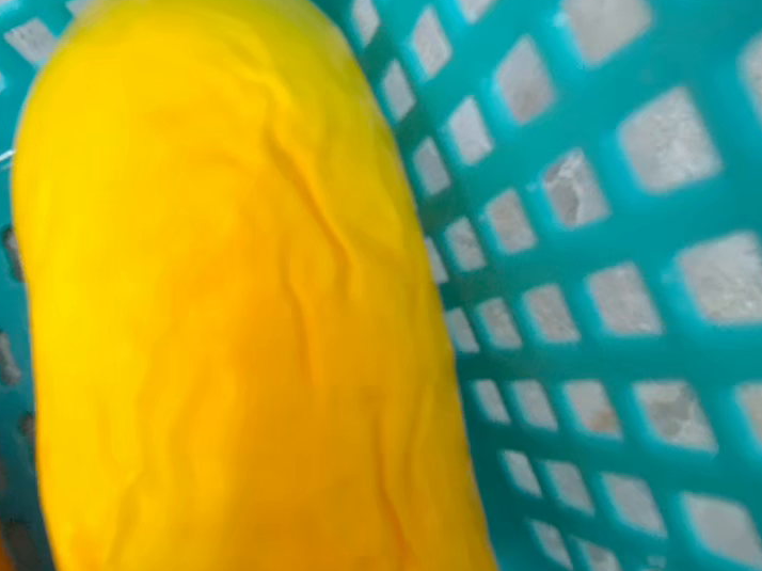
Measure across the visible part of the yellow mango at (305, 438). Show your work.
Real span ≈ 4.9 cm
Opposite edges: (40, 495), (461, 406)
Span in pixels = sqrt((461 - 40)^2 + (495 - 406)^2) = 430 px
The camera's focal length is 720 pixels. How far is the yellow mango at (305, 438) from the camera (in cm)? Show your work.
Distance from the camera = focal length * real span / span in pixels = 720 * 4.9 / 430 = 8.2 cm
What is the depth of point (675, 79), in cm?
6.2
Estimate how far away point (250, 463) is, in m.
0.075
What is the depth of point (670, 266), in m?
0.073
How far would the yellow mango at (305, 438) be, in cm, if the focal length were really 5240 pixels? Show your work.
Distance from the camera = focal length * real span / span in pixels = 5240 * 4.9 / 430 = 59.7 cm
